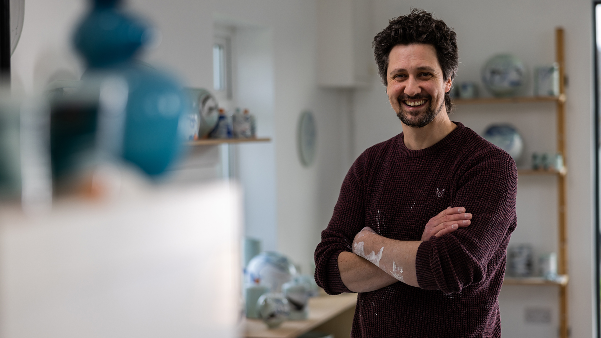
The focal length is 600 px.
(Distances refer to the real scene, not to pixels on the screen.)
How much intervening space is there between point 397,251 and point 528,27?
3.32 metres

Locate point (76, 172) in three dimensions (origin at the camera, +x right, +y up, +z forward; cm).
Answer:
(-19, 0, 50)

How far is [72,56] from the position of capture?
62 centimetres

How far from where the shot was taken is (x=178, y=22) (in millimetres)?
2484

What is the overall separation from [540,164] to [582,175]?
0.38 meters

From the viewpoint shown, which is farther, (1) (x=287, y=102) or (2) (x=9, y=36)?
(1) (x=287, y=102)

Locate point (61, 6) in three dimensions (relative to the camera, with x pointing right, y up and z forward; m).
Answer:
(-0.73, 0.50, 1.85)

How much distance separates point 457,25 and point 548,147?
106 centimetres

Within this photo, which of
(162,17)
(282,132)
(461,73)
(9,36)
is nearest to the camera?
(9,36)

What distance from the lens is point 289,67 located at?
142 inches

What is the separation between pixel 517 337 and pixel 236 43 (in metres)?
2.75

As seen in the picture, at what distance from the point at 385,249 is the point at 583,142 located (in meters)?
3.22

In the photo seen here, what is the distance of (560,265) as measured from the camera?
4.09 metres

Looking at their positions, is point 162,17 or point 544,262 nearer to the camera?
point 162,17

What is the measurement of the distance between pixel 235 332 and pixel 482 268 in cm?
79

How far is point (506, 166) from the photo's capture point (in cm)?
138

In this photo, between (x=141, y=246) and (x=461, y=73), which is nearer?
(x=141, y=246)

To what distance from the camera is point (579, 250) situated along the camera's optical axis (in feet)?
13.4

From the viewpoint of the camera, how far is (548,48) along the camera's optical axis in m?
4.13

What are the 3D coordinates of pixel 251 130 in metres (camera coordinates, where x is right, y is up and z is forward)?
(-0.21, 0.17, 2.66)

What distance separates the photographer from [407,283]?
4.39 feet

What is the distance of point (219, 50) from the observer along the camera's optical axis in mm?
3300

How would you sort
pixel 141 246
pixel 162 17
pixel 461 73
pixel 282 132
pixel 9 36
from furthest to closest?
pixel 461 73 > pixel 282 132 > pixel 162 17 > pixel 9 36 > pixel 141 246
